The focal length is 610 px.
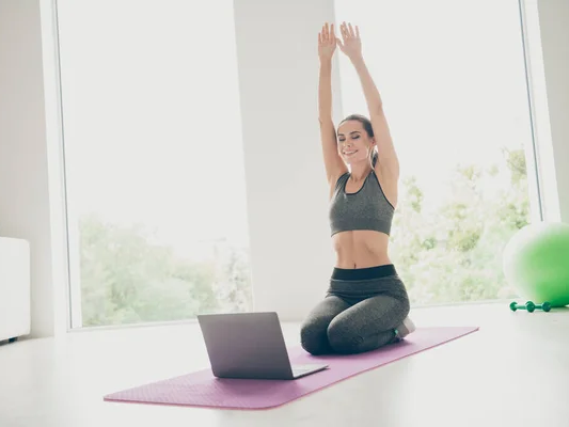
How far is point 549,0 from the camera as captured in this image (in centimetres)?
424

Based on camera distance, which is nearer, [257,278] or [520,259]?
[520,259]

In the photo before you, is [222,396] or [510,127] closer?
[222,396]

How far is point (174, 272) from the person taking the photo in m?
5.33

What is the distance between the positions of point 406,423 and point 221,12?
4282mm

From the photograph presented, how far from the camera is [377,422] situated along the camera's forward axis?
123 centimetres

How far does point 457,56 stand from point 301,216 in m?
2.04

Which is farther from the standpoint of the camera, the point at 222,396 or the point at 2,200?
the point at 2,200

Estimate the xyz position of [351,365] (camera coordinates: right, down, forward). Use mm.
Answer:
(221, 500, 2015)

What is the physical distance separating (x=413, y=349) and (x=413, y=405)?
0.96 metres

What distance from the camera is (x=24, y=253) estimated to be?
13.8 ft

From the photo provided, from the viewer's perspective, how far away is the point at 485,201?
5.24m

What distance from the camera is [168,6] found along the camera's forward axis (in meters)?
5.17

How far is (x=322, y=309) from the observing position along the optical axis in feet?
7.84

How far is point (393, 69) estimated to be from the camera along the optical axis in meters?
4.97

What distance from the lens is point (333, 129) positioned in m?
2.77

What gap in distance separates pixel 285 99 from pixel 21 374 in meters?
2.67

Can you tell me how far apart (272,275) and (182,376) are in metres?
2.25

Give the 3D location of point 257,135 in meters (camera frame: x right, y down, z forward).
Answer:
(-0.19, -0.57, 4.42)

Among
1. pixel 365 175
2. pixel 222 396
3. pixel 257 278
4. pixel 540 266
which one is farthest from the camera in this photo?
pixel 257 278

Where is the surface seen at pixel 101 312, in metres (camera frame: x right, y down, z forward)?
(-1.57, 0.85, 5.23)

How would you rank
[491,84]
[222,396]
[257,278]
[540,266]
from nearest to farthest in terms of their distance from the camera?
[222,396] < [540,266] < [257,278] < [491,84]

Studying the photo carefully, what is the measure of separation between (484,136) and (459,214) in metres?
0.69
